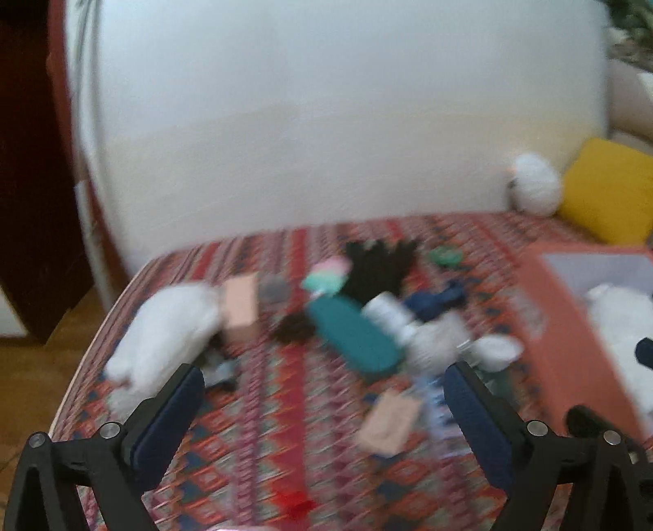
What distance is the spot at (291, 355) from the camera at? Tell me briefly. About 40.6 cm from the camera.
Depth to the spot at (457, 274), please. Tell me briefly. 51.6 cm.
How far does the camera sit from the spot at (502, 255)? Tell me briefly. Its depth is about 55.4 cm.
